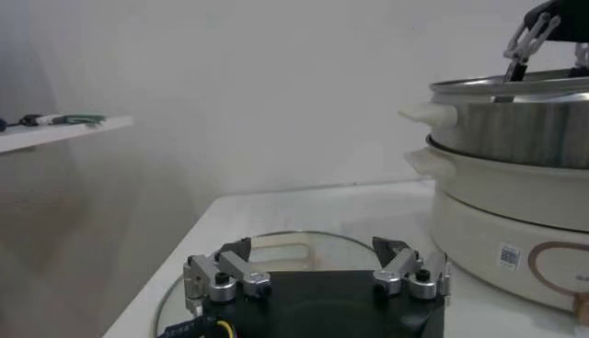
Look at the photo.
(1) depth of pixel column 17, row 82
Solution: 66.9 cm
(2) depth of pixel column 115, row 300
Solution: 82.8 cm
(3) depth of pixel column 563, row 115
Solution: 23.9 cm
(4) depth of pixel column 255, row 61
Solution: 64.0 cm
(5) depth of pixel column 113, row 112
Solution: 68.1 cm
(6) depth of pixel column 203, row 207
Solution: 74.0 cm
